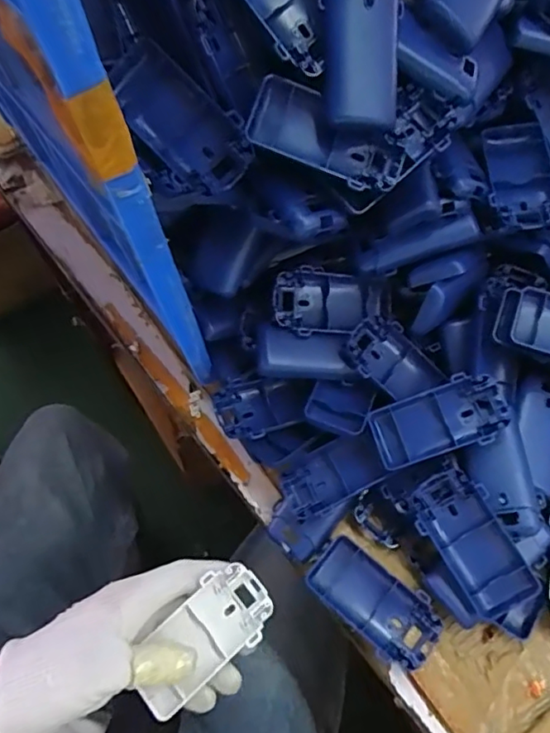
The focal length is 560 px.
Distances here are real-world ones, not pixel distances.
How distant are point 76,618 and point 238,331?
0.218 meters

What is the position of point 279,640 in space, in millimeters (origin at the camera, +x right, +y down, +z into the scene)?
(6, 264, 544)

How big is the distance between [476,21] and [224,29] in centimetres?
16.0

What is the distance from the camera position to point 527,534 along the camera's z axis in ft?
1.248

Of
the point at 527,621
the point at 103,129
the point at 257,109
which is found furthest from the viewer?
the point at 527,621

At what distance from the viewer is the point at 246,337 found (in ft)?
1.371

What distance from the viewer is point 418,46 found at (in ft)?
1.109

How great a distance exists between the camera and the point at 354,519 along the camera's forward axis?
42.3cm

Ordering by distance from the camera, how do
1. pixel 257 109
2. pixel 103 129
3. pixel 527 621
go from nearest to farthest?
pixel 103 129, pixel 257 109, pixel 527 621

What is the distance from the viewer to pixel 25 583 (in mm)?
524

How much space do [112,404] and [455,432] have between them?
1.190 m

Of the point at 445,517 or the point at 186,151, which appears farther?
the point at 445,517

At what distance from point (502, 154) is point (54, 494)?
0.556 m

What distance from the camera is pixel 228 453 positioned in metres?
0.469

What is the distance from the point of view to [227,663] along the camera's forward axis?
361 millimetres

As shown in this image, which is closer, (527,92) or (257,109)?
(257,109)

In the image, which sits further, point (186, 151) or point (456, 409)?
point (456, 409)

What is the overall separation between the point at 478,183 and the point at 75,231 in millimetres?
400

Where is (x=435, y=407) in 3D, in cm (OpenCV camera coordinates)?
(11.7, 3.0, 40.2)

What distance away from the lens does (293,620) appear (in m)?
0.552

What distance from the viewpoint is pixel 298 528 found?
42.2 cm

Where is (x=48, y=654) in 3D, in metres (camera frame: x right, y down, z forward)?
(-0.130, 0.166, 0.333)

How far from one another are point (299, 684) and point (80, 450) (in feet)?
1.171
